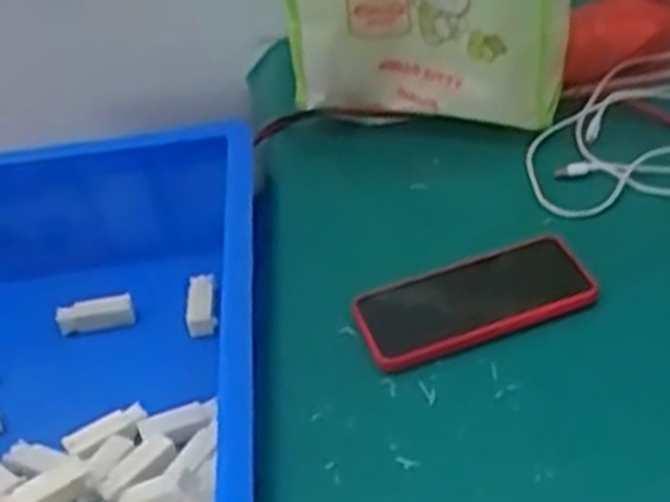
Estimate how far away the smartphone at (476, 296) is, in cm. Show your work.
Opposite edges: (363, 341), (584, 266)
Physical size across the line of sight ≈ 17.0 cm
Apparent size = √((584 - 363)² + (341 - 266)²) = 233 px
Focal length ≈ 1030 px
Depth = focal length · physical size / apparent size = 1030 · 17.0 / 233 = 75.2 cm
